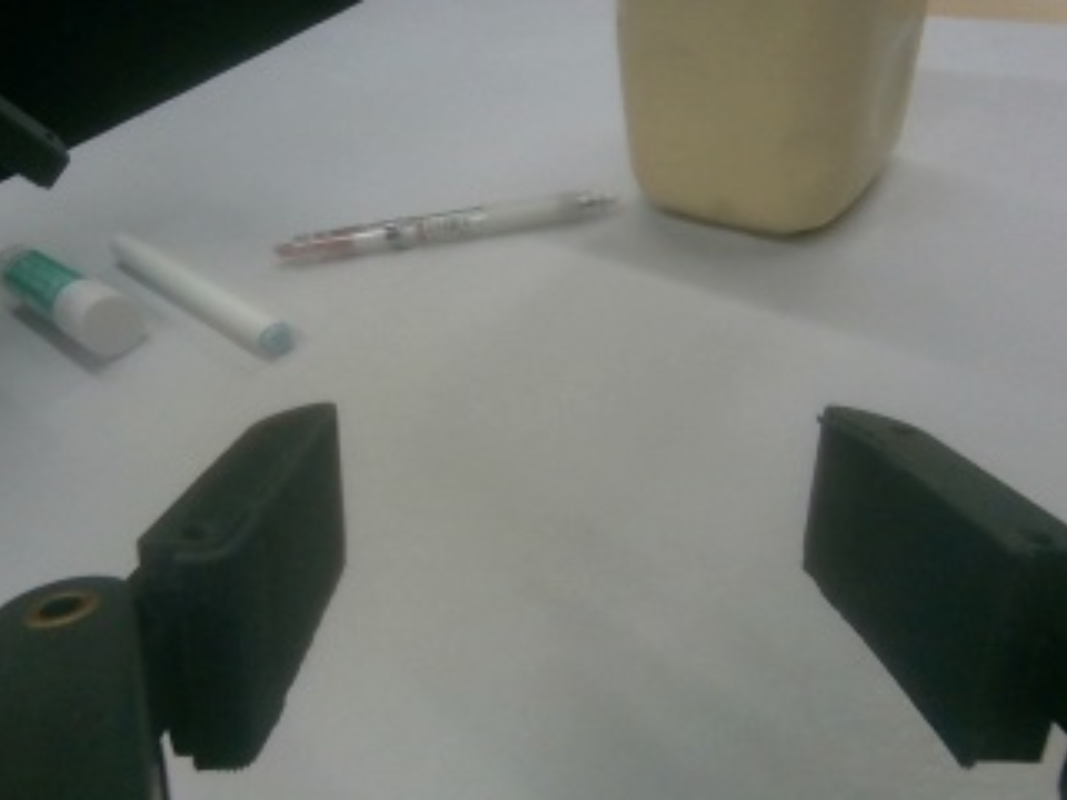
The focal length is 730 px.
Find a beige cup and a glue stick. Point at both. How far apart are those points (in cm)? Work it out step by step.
Beige cup: at (768, 81), depth ≈ 21.9 cm
Glue stick: at (81, 305), depth ≈ 28.1 cm
Difference in the image plane ≈ 25.2 cm
Depth difference = 28.1 − 21.9 = 6.2 cm
Distance = √(difference in the image plane² + depth difference²) = √(25.2² + 6.2²) = 26.0 cm
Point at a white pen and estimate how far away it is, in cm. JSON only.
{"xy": [468, 225], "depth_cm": 30.1}
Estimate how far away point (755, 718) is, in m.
0.15
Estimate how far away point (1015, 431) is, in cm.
18.6
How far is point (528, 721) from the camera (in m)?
0.16
